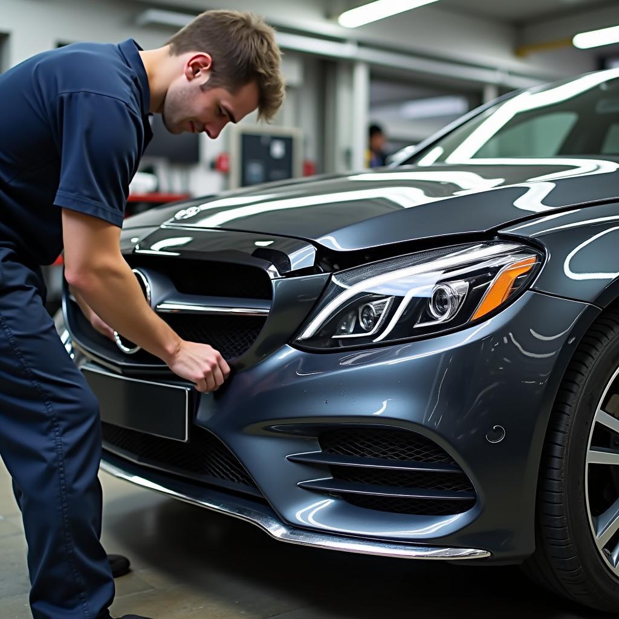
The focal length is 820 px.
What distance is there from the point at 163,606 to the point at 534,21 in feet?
34.4

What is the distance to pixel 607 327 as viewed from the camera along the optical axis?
4.68 feet

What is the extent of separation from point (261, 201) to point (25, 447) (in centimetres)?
80

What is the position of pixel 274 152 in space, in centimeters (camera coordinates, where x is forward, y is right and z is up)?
(891, -38, 171)

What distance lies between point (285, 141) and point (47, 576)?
8.03 m

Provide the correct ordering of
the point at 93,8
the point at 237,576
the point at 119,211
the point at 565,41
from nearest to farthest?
the point at 119,211 < the point at 237,576 < the point at 93,8 < the point at 565,41

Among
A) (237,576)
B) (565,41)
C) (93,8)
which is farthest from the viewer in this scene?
(565,41)

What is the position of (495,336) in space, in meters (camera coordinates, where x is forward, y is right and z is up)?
(1.33, 0.30, -0.04)

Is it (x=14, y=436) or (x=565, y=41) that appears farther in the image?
(x=565, y=41)

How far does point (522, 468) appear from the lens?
133cm

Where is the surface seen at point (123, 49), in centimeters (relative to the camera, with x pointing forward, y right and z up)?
(136, -31, 43)

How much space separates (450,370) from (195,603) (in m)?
0.73

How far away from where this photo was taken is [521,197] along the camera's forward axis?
1.54m

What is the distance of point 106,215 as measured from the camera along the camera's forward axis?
48.6 inches

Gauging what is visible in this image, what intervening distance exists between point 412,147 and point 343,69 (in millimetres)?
6883

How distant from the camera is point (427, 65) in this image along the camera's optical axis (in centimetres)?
991

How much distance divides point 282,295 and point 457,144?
1.37 meters

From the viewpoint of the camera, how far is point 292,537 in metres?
1.41

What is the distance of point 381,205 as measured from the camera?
62.8 inches

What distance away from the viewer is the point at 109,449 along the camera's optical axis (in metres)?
1.84

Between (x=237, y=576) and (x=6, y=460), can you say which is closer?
(x=6, y=460)

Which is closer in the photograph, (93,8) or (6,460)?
(6,460)

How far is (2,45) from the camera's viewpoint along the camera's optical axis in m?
7.24
